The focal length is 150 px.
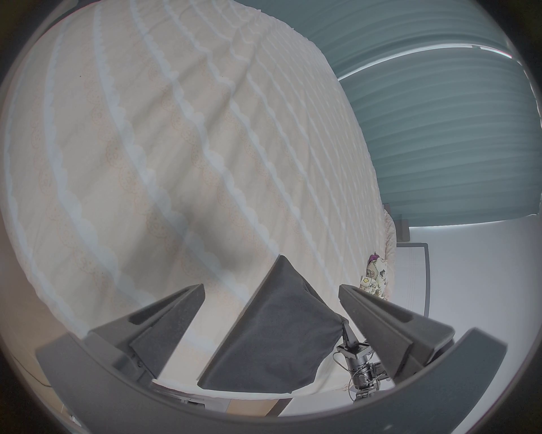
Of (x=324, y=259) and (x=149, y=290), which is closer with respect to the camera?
(x=149, y=290)

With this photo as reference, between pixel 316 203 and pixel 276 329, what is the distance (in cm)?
24.5

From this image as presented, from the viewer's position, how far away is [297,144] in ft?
0.898

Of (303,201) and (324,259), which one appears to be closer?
(303,201)

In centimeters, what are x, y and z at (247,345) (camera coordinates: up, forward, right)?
(-16.6, 15.0, -3.0)

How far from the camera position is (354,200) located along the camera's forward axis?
20.02 inches

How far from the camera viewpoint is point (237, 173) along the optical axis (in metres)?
0.177

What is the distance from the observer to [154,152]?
0.112m

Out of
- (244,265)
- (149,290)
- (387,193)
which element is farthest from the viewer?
(387,193)

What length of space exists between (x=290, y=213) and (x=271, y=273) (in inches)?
3.95

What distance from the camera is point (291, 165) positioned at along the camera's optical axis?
25.4 centimetres

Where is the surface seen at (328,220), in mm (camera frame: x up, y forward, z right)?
(-7, 337, 138)

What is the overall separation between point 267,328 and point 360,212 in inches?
21.98

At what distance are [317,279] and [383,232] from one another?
3.599 ft

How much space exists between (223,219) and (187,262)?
6.1 cm

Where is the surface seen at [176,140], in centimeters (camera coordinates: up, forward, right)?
(8.1, 12.6, -9.8)

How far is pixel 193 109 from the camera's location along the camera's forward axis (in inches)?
5.35

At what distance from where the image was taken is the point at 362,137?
849 millimetres

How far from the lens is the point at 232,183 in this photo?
0.172 m

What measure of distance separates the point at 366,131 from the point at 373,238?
1057mm

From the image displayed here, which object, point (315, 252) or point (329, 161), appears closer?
point (315, 252)

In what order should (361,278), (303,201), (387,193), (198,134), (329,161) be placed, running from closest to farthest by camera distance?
(198,134) → (303,201) → (329,161) → (361,278) → (387,193)

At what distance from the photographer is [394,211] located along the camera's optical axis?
4.842ft
